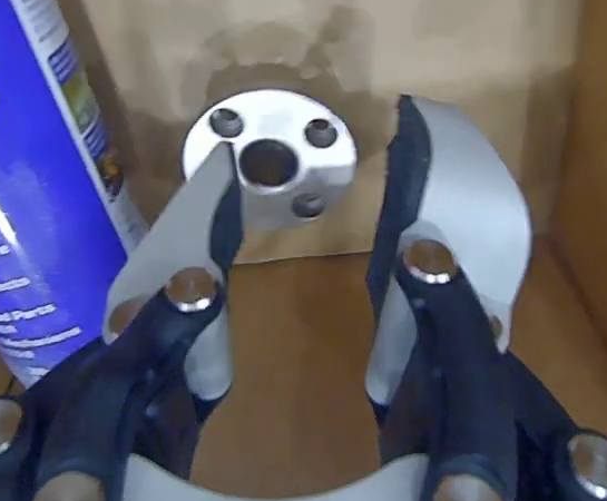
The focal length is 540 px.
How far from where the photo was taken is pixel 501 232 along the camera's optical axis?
0.095m

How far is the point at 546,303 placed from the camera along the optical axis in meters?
0.201

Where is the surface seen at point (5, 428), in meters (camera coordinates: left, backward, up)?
(0.041, -0.076, -0.024)

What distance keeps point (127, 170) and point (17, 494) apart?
5.77 inches

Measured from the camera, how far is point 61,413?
0.252 ft

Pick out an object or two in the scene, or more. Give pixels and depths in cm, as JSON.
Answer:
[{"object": "small metal flange", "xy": [268, 117], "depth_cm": 16.9}]

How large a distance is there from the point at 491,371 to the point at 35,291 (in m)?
0.131

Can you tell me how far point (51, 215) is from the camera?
14.7 cm

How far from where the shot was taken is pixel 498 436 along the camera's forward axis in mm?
70

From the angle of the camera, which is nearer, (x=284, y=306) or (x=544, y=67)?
(x=544, y=67)

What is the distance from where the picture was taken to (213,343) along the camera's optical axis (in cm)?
9.3

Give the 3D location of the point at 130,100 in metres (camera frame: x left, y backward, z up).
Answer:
(0.062, -0.180, 0.051)

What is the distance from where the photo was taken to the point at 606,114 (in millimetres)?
157

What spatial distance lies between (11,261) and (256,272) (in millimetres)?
103

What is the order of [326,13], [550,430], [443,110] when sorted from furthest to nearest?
[326,13] → [443,110] → [550,430]

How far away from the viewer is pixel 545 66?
0.557 ft

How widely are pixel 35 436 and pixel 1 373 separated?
144 millimetres

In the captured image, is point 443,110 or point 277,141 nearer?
point 443,110
